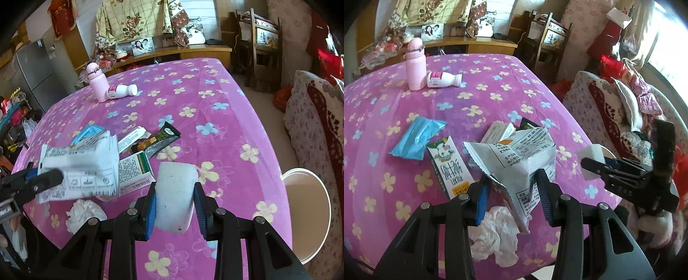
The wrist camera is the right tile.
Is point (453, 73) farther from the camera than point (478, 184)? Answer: Yes
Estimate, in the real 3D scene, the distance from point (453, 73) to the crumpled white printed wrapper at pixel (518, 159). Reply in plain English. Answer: Somewhere around 464 mm.
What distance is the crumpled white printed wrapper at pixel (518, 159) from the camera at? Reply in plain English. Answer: It's roughly 108 mm from the lens.
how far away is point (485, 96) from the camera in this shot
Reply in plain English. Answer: 363 mm or so.
